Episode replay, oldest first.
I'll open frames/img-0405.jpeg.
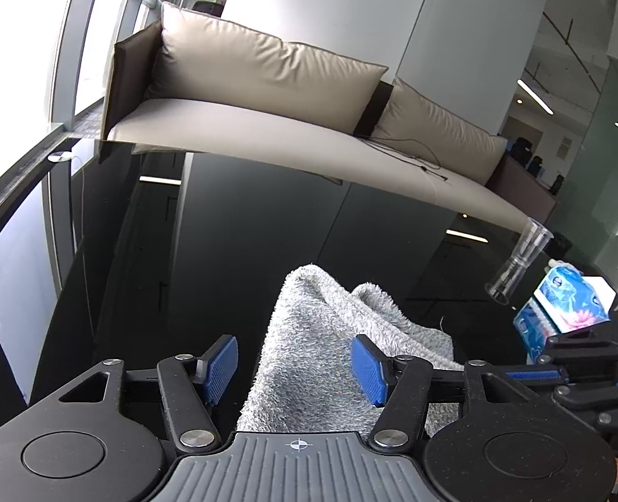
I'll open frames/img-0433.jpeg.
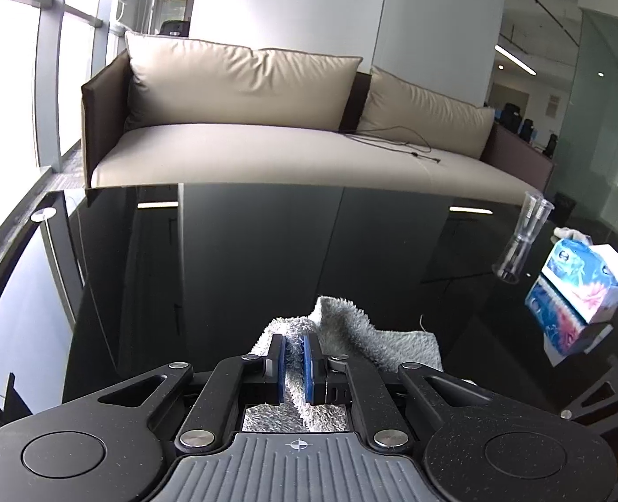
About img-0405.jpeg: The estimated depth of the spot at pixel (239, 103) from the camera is 117 cm.
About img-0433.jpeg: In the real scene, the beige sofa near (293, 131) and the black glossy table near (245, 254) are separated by 92 cm, point to point.
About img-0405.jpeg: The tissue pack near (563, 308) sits 42 cm from the camera.
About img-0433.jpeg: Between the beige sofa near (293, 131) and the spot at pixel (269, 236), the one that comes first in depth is the spot at pixel (269, 236).
